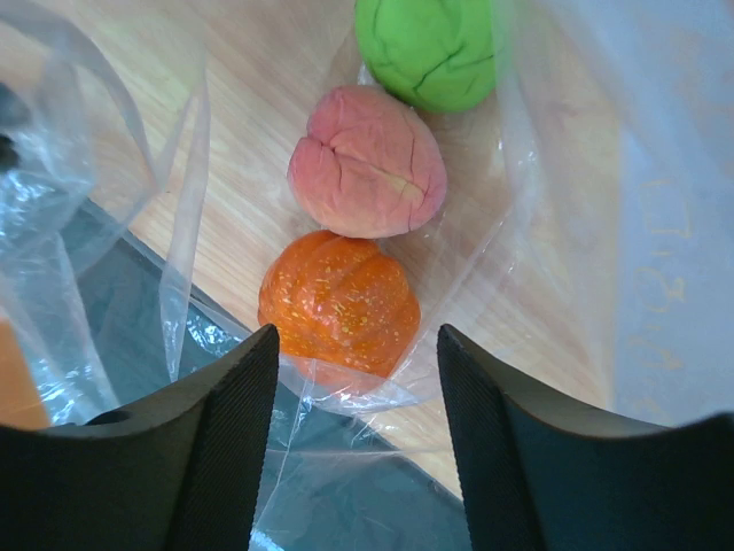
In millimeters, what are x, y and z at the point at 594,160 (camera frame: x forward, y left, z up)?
(212, -112, 54)

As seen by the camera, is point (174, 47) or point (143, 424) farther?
point (174, 47)

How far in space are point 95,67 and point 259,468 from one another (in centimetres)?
24.1

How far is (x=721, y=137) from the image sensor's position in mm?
198

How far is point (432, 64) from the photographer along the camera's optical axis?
0.159 m

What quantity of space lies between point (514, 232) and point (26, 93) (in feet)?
0.933

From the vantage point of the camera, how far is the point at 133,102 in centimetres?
24.7

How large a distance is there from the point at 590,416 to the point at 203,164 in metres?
0.235

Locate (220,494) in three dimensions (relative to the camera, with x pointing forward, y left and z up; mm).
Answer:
(86, 28, -43)

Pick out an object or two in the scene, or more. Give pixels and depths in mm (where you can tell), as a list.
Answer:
- clear plastic zip-top bag (510, 230)
- ridged orange plastic fruit (338, 304): 183 mm

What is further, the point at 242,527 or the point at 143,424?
the point at 242,527

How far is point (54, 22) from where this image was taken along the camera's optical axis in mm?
241

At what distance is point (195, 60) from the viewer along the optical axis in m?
0.233

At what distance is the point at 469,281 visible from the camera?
24.3 cm

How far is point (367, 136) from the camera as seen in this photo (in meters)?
0.169

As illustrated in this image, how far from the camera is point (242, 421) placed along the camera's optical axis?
0.329 feet

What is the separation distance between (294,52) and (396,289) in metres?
0.131

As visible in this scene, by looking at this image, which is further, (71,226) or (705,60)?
(71,226)
